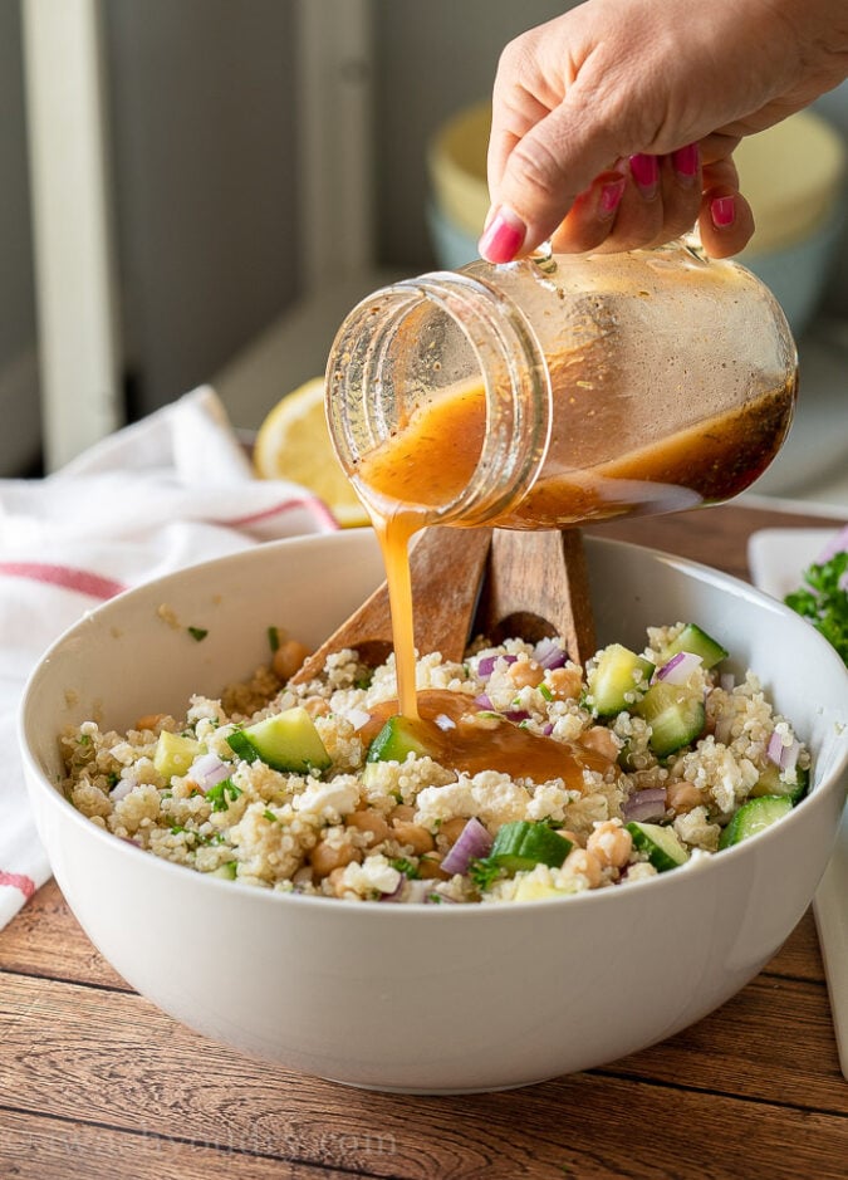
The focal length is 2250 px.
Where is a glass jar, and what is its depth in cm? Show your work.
Location: (560, 390)
Opposite edges: (327, 412), (794, 367)
Size in the image = √((794 − 327)² + (412 − 367)²) = 469 px
Real size ≈ 12.6 cm
Distance = focal length × real size ÷ size in the image = 2250 × 12.6 ÷ 469 = 60.4 cm
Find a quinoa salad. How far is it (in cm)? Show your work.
Location: (432, 813)
Opposite edges: (65, 793), (809, 758)
Size in the image = √((809 − 65)² + (793 − 758)²) = 745 px
Real size ≈ 19.3 cm
Distance = focal length × real size ÷ size in the image = 2250 × 19.3 ÷ 745 = 58.3 cm
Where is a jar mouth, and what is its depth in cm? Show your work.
Location: (434, 371)
Opposite edges: (406, 280), (479, 522)
Size in the image = √((479 − 406)² + (522 − 280)²) = 253 px
Real size ≈ 6.8 cm
Distance = focal length × real size ÷ size in the image = 2250 × 6.8 ÷ 253 = 60.5 cm
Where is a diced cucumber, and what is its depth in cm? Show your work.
Location: (283, 743)
Opposite edges: (230, 735), (326, 748)
Size in the image = √((326 − 230)² + (748 − 735)²) = 97 px
Real size ≈ 2.5 cm
Distance = focal length × real size ÷ size in the image = 2250 × 2.5 ÷ 97 = 58.0 cm
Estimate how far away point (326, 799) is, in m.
0.55
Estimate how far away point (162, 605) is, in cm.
64.5
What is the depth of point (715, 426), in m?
0.60
